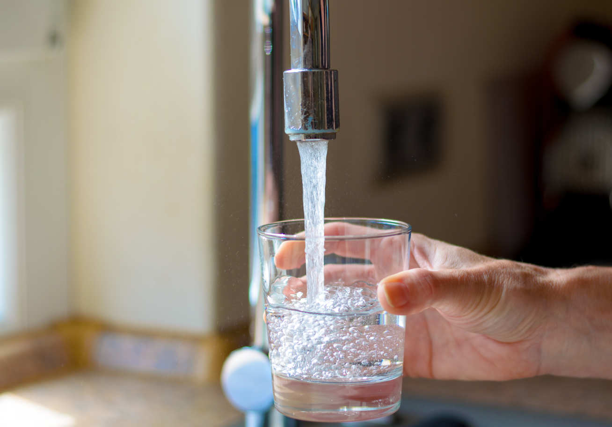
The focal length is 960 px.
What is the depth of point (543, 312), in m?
0.61
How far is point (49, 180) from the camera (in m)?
0.57
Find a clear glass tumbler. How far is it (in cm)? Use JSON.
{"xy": [335, 321], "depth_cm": 49.1}
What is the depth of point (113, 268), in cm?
60.1
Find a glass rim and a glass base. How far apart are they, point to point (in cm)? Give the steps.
Glass rim: pixel (346, 219), depth ≈ 55.7 cm
Glass base: pixel (337, 399), depth ≈ 50.7 cm
Gap across the image ≈ 9.5 cm
Depth gap = 55.7 - 50.7 = 5.0 cm
Total distance = sqrt(gap across the image^2 + depth gap^2) = sqrt(9.5^2 + 5.0^2) = 10.7 cm
